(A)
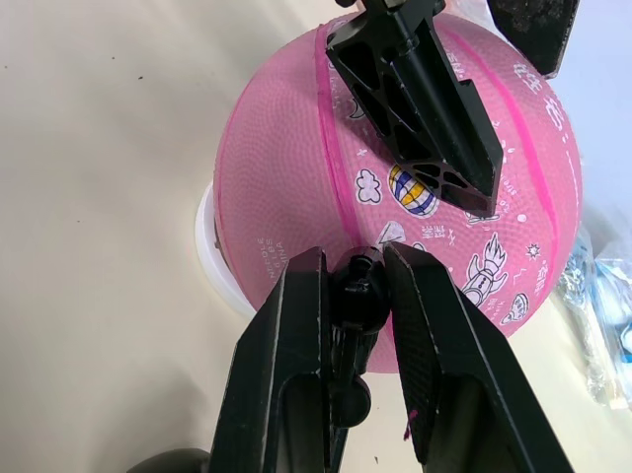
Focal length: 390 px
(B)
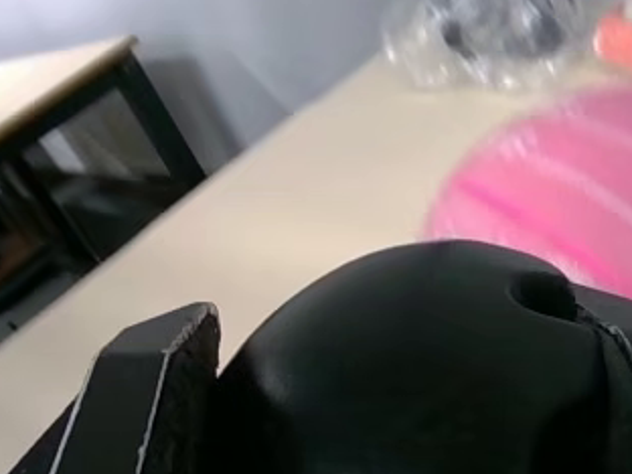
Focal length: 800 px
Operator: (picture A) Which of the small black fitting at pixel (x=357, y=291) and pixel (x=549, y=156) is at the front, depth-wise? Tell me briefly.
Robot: Going with the small black fitting at pixel (x=357, y=291).
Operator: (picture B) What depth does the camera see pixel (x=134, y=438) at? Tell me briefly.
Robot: That's 0.067 m.
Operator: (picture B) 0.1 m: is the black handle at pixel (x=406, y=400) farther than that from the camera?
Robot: no
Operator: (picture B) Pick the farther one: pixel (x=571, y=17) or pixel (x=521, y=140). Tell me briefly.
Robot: Pixel (x=571, y=17), I'd say.
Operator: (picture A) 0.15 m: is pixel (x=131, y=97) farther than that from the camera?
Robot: yes
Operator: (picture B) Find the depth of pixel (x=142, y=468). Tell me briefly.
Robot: That's 0.064 m.
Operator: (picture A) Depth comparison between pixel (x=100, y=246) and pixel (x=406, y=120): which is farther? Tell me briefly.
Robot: Pixel (x=100, y=246) is further away.
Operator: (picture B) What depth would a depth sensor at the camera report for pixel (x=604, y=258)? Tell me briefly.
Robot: Roughly 0.259 m.
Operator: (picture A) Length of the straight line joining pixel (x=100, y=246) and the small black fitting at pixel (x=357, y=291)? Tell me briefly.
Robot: Estimated: 0.155 m.
